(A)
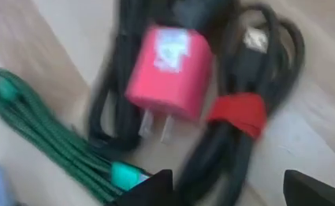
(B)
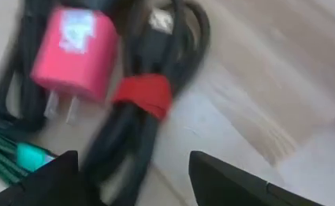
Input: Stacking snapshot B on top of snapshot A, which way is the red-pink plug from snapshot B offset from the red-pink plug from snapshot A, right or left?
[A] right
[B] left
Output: [B] left
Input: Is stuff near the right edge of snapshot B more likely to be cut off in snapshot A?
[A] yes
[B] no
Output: [A] yes
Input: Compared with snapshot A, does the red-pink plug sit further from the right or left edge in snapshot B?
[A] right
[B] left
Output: [A] right
